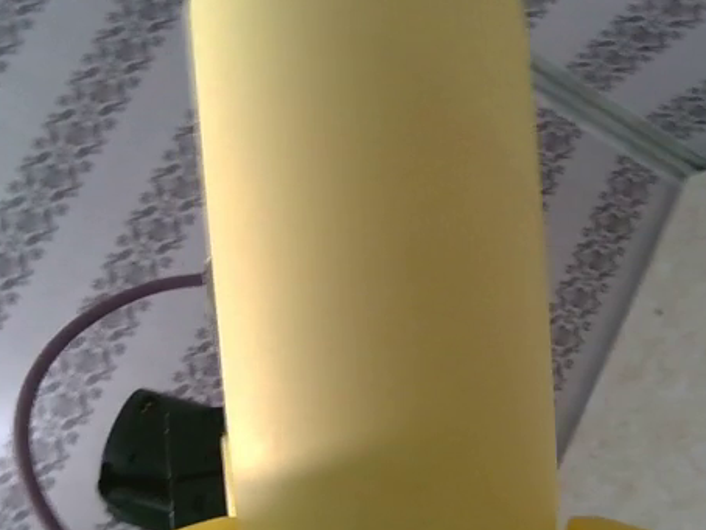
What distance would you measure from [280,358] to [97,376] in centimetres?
76.7

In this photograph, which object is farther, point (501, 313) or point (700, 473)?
point (700, 473)

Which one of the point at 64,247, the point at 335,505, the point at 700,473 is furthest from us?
the point at 64,247

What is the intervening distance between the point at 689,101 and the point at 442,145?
2.669 feet

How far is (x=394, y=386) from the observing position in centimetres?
7.3

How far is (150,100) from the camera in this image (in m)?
0.802

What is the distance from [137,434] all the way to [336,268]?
0.790ft

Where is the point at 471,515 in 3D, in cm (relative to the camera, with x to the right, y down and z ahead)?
(1.5, 3.1, 7.2)

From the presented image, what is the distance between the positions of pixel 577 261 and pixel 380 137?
32.11 inches

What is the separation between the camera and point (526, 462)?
3.04 inches

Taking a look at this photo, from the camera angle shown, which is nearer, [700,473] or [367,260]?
[367,260]

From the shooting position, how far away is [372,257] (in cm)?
7.4

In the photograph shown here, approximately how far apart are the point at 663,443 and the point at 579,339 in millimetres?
233

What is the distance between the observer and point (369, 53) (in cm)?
7.6

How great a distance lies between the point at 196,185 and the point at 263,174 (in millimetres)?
748

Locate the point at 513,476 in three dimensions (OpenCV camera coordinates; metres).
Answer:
(0.021, 0.027, 0.076)

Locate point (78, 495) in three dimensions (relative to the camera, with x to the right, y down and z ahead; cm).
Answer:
(-33.5, 28.2, 75.4)

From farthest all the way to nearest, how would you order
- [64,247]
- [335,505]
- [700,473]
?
1. [64,247]
2. [700,473]
3. [335,505]

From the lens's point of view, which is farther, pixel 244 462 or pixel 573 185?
pixel 573 185

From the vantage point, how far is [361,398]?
2.86 inches

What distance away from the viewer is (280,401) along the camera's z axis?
76mm

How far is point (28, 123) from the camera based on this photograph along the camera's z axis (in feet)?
2.573

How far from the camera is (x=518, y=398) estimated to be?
7.8 cm
